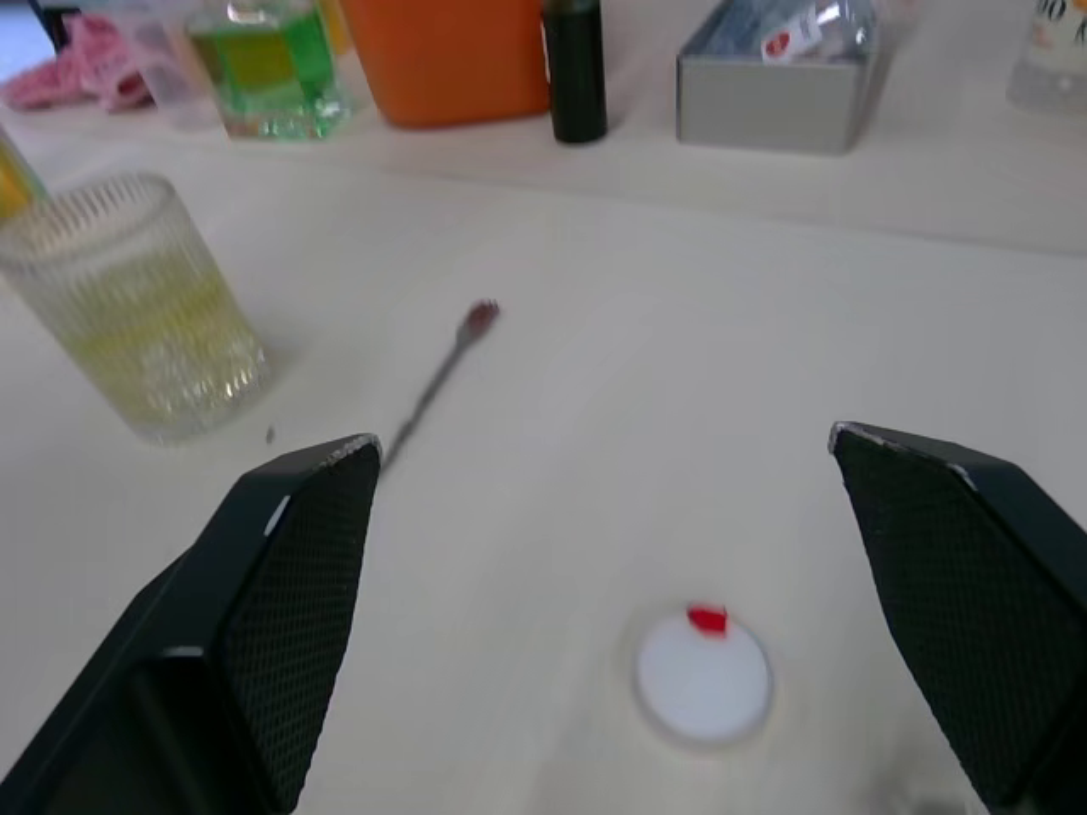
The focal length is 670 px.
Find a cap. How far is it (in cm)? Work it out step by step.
Pixel: (704, 678)
Edges: (653, 627), (754, 728)
Size in the image = sqrt((754 - 653)**2 + (728 - 627)**2) = 143 px
Physical size ~ 3.8 cm
Depth = focal length * physical size / size in the image = 670 * 3.8 / 143 = 17.8 cm
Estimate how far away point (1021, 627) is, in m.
0.064
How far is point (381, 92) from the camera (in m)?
0.484
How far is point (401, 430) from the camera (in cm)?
28.2
